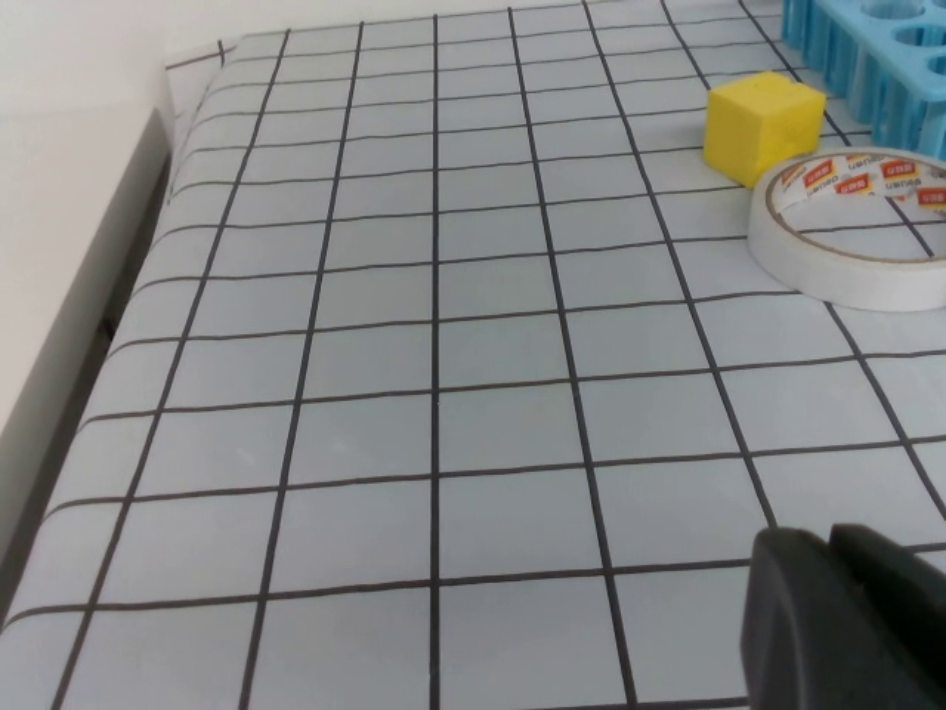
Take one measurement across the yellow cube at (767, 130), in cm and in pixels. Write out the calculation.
Physical size ≈ 5.0 cm
Opposite edges: (707, 125), (817, 135)
Size in pixels = √((817 - 707)² + (135 - 125)²) = 110 px
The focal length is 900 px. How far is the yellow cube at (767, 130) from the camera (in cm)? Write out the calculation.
Distance from the camera = focal length × physical size / size in pixels = 900 × 5.0 / 110 = 40.9 cm
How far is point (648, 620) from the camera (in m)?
0.253
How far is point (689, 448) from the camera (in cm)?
30.2
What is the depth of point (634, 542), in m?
0.274
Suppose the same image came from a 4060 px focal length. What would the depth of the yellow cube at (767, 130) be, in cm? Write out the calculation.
Distance from the camera = focal length × physical size / size in pixels = 4060 × 5.0 / 110 = 184.5 cm
